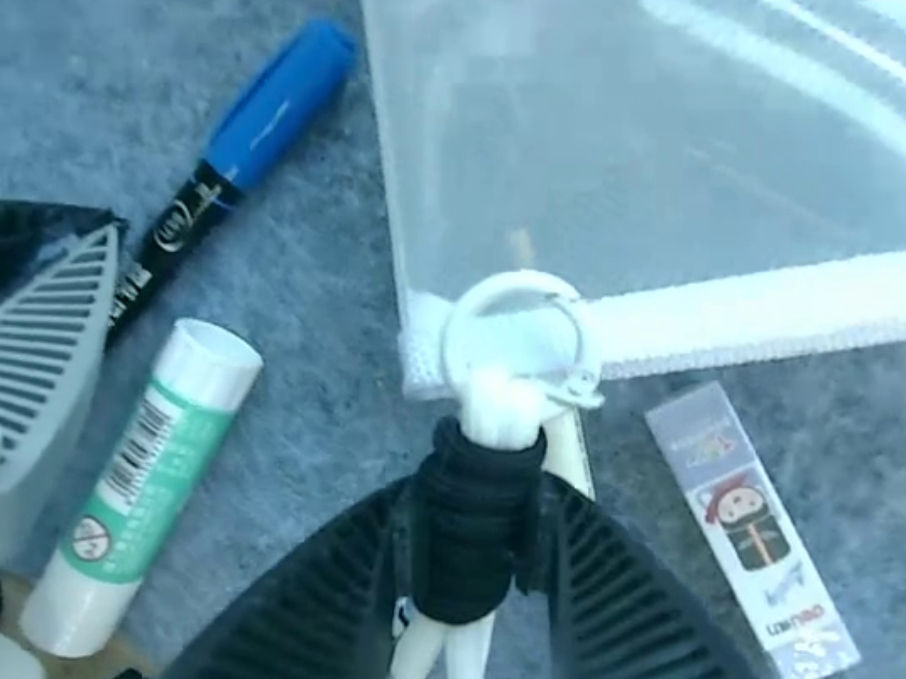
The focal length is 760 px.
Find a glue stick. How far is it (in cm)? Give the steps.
Location: (141, 463)
Endpoints: (53, 654), (226, 331)
Size in pixels = √((226 − 53)² + (654 − 331)²) = 366 px
Actual size ≈ 8.3 cm
Distance from the camera = focal length × actual size / size in pixels = 760 × 8.3 / 366 = 17.2 cm
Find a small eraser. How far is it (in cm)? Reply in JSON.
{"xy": [739, 531], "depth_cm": 15.0}
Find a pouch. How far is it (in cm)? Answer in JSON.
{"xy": [714, 117], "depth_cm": 16.1}
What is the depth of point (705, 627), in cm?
9.2
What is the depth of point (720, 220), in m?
0.162
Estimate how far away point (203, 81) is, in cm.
17.4
